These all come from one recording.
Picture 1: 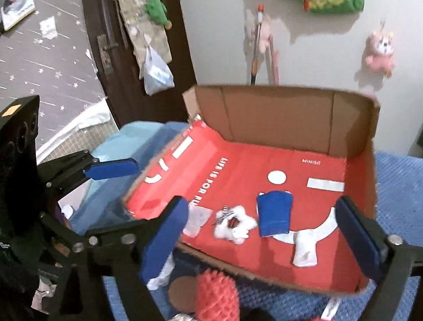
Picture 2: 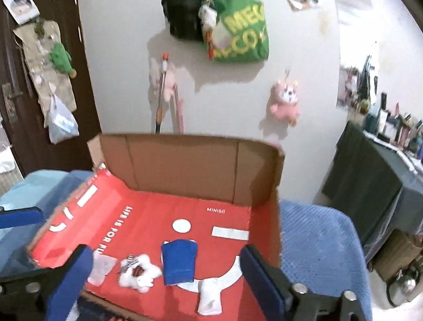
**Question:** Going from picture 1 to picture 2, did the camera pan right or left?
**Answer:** right

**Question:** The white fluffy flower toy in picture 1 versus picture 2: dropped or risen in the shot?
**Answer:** risen

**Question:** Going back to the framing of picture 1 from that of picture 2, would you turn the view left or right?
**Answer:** left

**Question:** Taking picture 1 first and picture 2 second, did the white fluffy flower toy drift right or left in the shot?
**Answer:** left

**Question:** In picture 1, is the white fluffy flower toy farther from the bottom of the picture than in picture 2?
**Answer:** yes

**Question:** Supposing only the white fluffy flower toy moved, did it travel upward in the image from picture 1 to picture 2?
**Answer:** no

